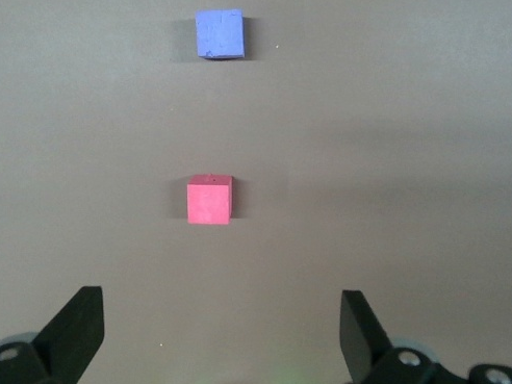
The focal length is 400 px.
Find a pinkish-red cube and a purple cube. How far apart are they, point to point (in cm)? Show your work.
Pinkish-red cube: at (209, 199), depth ~ 58.0 cm
Purple cube: at (221, 33), depth ~ 53.2 cm
Offset across the image ~ 22.4 cm
Depth offset = 58.0 - 53.2 = 4.8 cm
Total distance = sqrt(offset across the image**2 + depth offset**2) = sqrt(22.4**2 + 4.8**2) = 22.9 cm
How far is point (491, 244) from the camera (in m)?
0.642
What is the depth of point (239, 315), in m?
0.675
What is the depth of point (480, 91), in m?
0.596
